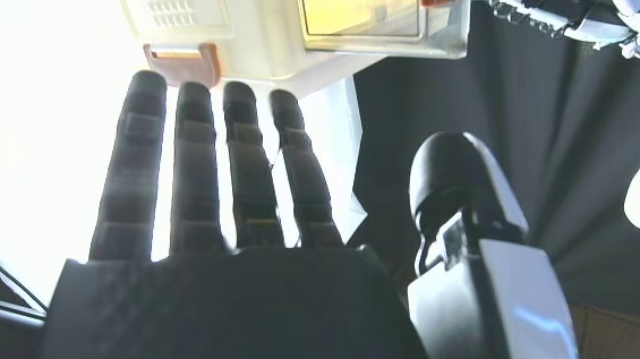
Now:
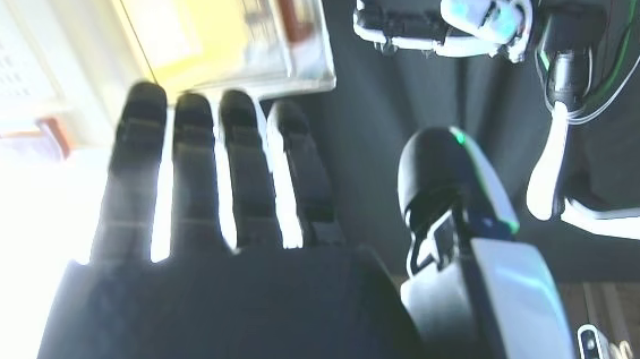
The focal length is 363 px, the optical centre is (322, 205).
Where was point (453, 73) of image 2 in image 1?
[558, 70]
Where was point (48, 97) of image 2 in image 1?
[214, 25]
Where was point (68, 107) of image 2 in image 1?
[230, 35]
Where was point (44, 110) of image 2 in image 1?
[207, 36]
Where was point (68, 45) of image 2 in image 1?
out of view
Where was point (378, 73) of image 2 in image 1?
[477, 60]
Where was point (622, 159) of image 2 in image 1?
out of view
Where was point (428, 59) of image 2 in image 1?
[534, 52]
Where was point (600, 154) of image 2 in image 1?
out of view
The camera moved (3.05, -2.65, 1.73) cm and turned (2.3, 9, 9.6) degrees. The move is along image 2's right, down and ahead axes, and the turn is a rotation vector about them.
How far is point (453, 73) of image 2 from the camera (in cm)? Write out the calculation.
In image 1: (558, 70)
Lens distortion: too large to triangulate
Estimated depth ≈ 75.8 cm
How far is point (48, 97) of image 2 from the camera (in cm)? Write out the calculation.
In image 1: (214, 25)
Lens distortion: too large to triangulate
Estimated depth ≈ 17.7 cm
